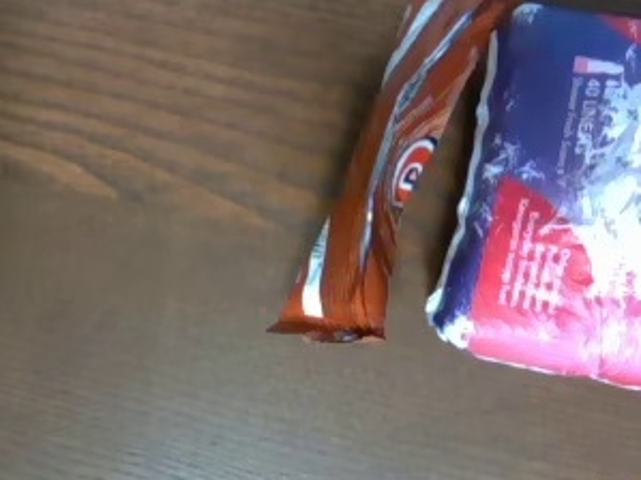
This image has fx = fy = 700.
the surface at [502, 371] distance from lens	30.6 cm
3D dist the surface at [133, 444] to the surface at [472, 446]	15.0 cm
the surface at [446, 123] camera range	32.1 cm
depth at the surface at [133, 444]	30.6 cm
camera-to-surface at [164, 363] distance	31.1 cm
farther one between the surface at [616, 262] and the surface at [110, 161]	The surface at [110, 161]
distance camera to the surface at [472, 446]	30.2 cm
